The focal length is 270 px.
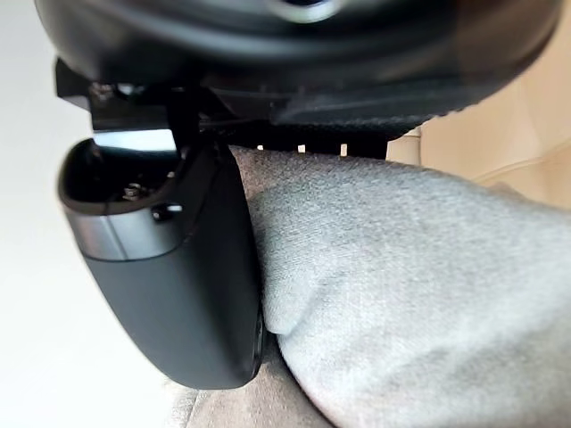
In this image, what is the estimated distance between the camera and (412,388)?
84mm

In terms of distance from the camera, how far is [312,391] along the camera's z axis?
3.51 inches

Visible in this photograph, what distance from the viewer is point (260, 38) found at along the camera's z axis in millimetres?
40

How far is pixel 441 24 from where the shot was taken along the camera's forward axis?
4.0 cm

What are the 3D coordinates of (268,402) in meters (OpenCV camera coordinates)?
(-0.008, 0.063, 0.093)

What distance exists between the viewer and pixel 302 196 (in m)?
0.075

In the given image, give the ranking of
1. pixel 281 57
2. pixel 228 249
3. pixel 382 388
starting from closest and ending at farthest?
pixel 281 57, pixel 228 249, pixel 382 388

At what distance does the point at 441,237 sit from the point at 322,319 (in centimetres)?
4.2

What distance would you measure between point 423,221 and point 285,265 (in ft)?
0.139

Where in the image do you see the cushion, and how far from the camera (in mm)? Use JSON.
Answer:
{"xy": [401, 285], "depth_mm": 79}

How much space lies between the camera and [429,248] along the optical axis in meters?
0.079

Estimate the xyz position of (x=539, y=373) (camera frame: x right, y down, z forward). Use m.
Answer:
(0.079, 0.050, 0.085)

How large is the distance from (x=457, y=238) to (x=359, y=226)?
1.18 inches

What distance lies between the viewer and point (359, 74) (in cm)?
4.5

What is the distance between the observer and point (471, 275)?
7.9 centimetres

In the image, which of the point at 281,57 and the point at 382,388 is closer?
the point at 281,57

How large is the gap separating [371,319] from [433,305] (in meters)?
0.019

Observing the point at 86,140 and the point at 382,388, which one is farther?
the point at 382,388
